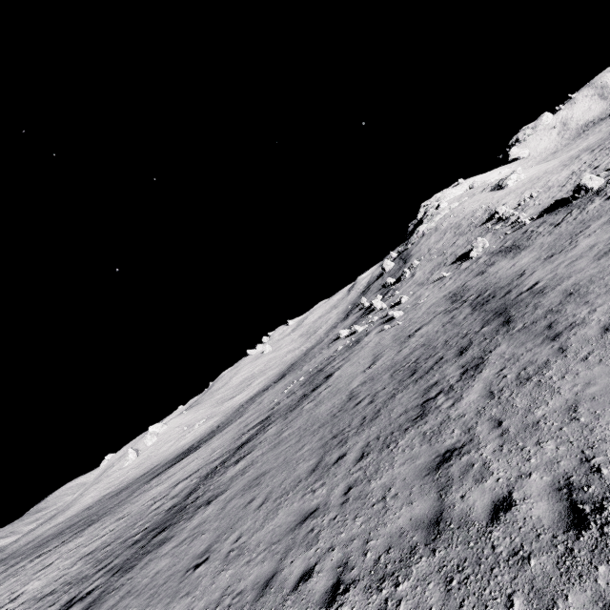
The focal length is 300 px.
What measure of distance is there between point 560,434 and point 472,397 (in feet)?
9.73

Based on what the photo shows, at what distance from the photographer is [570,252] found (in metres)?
15.1

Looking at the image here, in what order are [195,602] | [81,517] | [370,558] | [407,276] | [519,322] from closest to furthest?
[370,558] < [195,602] < [519,322] < [81,517] < [407,276]

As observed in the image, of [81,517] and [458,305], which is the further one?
[81,517]

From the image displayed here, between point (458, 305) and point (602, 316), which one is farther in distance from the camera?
point (458, 305)

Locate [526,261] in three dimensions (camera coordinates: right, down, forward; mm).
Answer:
(13634, -2668, 18766)

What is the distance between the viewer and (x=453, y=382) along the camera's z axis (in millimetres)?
10102

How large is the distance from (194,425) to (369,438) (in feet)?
188

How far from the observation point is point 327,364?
30.9 m

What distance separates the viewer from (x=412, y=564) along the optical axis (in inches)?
197

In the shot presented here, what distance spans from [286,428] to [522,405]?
13.5 meters

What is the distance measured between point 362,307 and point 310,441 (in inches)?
2152

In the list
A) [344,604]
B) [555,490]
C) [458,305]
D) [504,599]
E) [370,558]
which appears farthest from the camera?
[458,305]

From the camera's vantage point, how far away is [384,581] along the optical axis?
5035mm

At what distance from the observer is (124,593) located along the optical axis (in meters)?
10.8

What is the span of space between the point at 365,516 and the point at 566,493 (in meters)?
3.89

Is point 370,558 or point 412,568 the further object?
point 370,558

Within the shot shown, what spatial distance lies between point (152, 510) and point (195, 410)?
54.6 meters

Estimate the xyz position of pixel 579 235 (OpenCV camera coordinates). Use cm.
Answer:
(1499, -378, 1669)

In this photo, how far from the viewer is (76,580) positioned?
602 inches

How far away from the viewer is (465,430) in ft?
24.2

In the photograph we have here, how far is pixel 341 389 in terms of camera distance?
18328mm

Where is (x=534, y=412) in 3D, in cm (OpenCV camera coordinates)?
(489, 229, 650)
